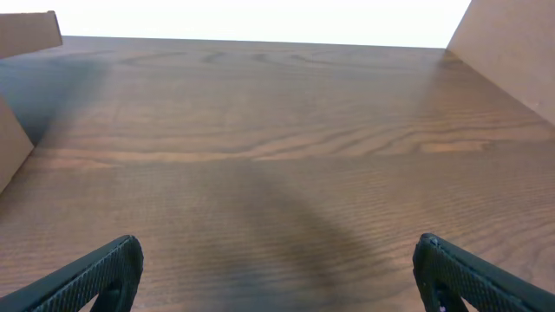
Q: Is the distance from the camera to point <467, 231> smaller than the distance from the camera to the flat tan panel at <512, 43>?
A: Yep
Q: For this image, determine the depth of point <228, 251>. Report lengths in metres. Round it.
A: 0.24 metres, roughly.
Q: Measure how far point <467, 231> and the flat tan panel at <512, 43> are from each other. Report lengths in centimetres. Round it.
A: Around 45 centimetres.
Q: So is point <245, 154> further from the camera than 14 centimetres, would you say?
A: Yep
